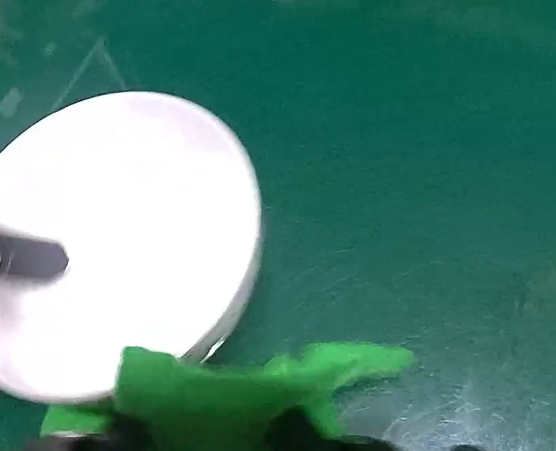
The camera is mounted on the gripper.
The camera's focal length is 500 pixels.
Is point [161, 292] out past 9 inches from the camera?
No.

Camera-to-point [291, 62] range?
10 inches.

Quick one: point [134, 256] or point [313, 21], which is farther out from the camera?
Point [313, 21].

